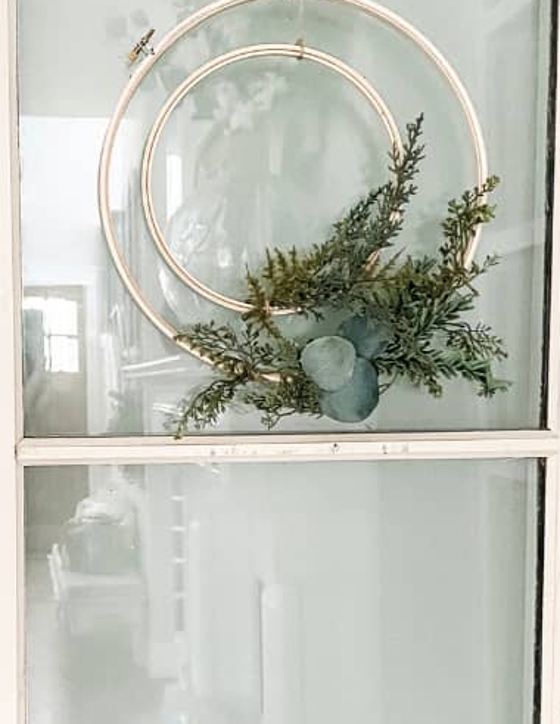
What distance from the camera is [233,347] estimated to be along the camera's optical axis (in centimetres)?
95

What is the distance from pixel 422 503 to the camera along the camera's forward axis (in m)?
1.02

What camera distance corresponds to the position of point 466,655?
103cm

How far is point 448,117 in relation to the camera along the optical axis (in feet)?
3.33

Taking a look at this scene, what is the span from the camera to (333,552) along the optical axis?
3.30 feet

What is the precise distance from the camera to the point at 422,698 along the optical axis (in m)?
1.02

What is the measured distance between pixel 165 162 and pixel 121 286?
11 cm

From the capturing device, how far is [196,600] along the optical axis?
3.21 feet

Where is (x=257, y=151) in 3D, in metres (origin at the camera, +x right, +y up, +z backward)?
(-0.02, 0.17, -0.99)

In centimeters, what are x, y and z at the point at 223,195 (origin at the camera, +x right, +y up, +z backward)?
(-5, 14, -98)

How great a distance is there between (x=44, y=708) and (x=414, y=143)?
1.81 ft

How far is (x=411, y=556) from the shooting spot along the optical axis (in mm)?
1021

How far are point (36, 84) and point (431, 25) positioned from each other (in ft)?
1.08

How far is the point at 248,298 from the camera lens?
978mm

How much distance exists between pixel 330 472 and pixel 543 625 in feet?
0.75

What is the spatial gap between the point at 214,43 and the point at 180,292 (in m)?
0.20

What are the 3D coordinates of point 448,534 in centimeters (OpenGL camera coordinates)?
(14, -15, -103)

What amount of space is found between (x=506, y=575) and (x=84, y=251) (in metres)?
0.45
